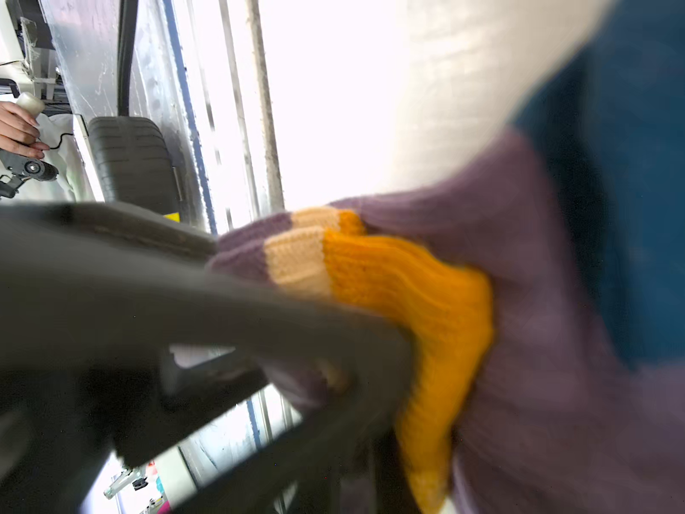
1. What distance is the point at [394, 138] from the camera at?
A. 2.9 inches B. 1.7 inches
A
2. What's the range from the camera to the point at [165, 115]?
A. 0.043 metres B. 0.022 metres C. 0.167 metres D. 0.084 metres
C
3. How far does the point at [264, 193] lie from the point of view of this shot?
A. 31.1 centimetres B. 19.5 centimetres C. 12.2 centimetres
C
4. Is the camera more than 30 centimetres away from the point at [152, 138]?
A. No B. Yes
A
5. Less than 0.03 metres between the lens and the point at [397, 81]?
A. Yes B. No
B
